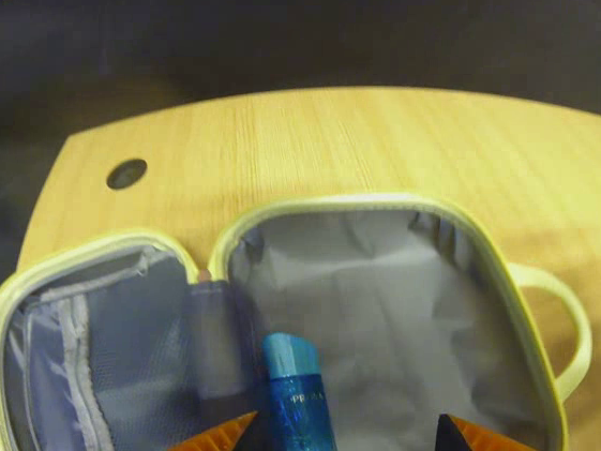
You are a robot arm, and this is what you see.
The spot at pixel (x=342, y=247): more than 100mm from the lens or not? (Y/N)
Y
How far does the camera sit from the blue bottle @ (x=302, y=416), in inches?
It's roughly 7.1in from the lens.
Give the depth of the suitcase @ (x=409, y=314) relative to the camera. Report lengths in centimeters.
I'd say 26.1cm.
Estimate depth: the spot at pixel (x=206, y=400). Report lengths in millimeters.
173mm or so.
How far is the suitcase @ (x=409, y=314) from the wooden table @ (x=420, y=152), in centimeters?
Looks like 24.8cm.
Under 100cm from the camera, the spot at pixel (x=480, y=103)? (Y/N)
Y
